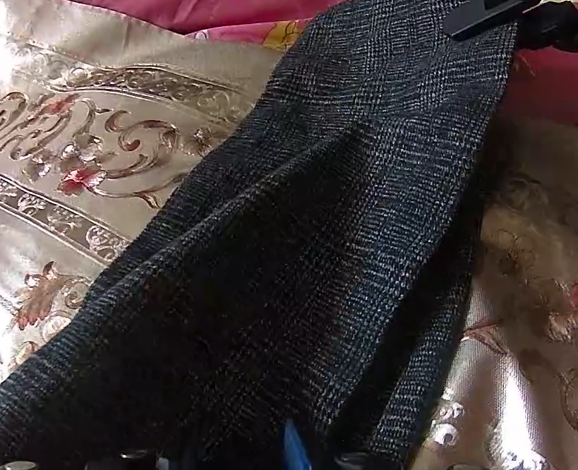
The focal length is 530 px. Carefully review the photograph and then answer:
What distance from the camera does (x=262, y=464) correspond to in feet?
0.455

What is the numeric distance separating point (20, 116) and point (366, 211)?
295 millimetres

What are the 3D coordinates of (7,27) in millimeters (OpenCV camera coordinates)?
(-232, -186, 378)

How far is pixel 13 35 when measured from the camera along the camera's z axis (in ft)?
1.233

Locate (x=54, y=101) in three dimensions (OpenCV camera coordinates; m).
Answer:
(-0.165, -0.101, 0.345)

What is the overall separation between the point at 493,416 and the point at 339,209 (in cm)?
8.6

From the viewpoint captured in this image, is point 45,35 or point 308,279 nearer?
point 308,279

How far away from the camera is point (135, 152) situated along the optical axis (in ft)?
0.910

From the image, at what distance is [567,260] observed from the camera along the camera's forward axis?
192 mm

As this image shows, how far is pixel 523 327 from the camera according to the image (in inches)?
6.61

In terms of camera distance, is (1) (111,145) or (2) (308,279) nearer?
(2) (308,279)

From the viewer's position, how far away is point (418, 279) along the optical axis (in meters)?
0.169

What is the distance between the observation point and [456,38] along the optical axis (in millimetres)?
220

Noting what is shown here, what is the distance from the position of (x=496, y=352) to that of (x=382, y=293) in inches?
1.69

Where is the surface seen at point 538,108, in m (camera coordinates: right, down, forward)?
(0.133, -0.070, 0.253)

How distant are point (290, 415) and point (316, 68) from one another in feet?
0.531

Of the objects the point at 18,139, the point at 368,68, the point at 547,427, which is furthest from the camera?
the point at 18,139

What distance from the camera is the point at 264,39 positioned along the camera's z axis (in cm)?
33.7

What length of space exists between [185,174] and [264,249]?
0.104m

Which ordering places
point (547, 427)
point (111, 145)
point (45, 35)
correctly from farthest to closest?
point (45, 35), point (111, 145), point (547, 427)

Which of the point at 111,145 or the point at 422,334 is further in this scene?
the point at 111,145

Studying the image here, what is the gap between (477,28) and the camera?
213 millimetres
